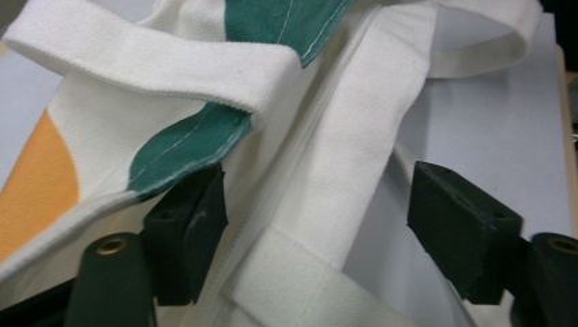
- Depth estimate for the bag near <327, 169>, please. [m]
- 0.135 meters.
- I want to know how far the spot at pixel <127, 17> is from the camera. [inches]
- 12.9 inches.
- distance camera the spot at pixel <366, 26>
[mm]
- 162 millimeters.
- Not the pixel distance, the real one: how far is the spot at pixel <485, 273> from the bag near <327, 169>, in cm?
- 7.7 centimeters.
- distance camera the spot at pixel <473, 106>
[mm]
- 230 millimeters.
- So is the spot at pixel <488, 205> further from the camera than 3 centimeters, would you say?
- Yes.
